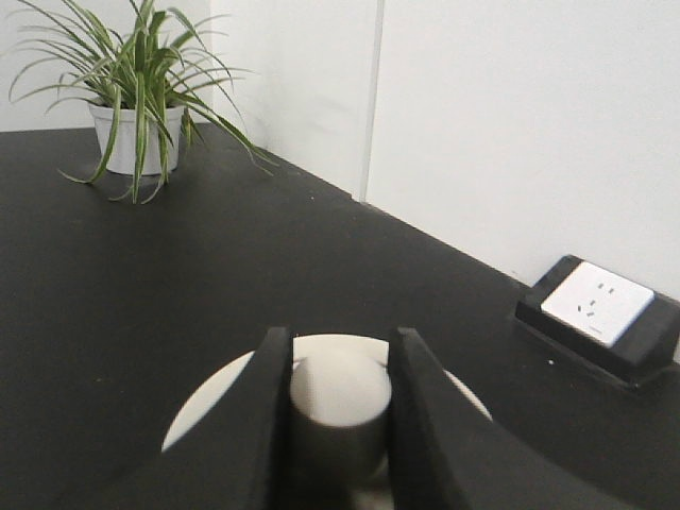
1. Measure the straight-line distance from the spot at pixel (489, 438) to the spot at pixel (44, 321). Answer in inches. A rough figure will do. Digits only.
24
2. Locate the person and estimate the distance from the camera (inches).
Not in view.
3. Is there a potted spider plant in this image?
Yes.
